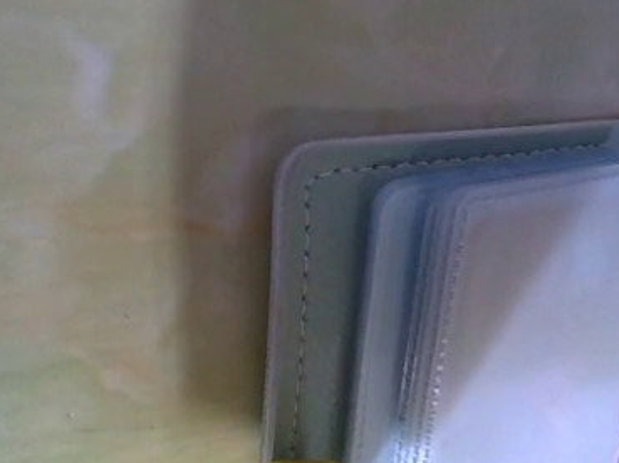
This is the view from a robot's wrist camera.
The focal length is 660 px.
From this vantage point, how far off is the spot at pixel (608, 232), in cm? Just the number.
10.0

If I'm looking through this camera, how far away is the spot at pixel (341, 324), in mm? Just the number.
88

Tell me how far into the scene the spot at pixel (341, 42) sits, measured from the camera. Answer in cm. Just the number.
7.9

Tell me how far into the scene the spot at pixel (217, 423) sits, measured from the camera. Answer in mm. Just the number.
88

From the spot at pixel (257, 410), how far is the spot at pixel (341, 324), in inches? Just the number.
0.7

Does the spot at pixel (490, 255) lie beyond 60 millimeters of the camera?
yep

